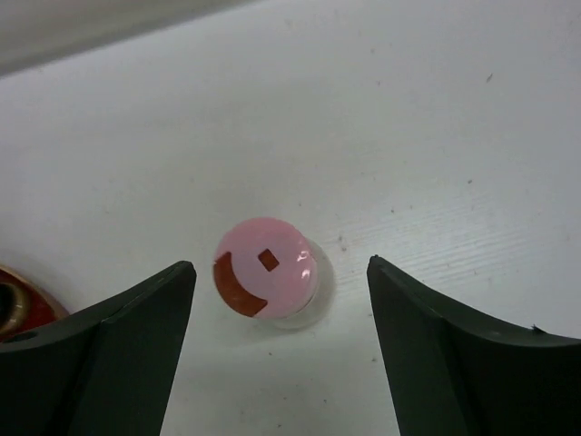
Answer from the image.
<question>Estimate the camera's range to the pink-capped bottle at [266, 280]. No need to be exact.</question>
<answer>Its depth is about 6in.</answer>
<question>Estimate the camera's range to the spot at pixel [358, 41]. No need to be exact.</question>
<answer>Its depth is about 12in.</answer>
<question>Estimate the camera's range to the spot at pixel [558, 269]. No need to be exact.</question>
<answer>Its depth is about 10in.</answer>
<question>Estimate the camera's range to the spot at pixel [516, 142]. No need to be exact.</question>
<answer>Its depth is about 11in.</answer>
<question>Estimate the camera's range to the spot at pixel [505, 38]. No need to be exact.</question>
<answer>Its depth is about 11in.</answer>
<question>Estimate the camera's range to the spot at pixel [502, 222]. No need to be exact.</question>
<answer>Its depth is about 10in.</answer>
